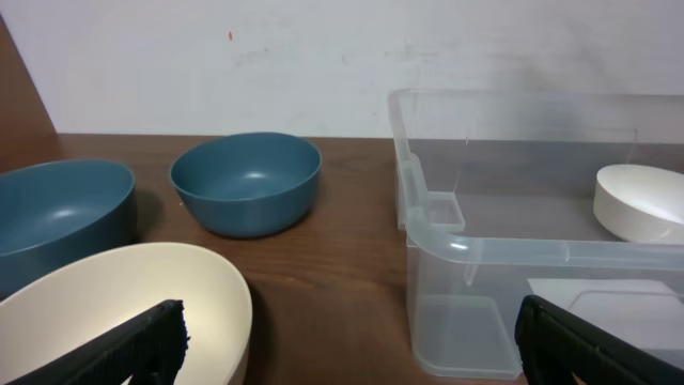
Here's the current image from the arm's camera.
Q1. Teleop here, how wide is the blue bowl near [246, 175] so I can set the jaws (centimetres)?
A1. 14.9 centimetres

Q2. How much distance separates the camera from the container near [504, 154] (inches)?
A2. 16.1 inches

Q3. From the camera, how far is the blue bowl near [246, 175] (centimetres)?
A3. 46.9 centimetres

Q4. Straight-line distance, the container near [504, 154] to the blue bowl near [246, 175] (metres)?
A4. 0.329 metres

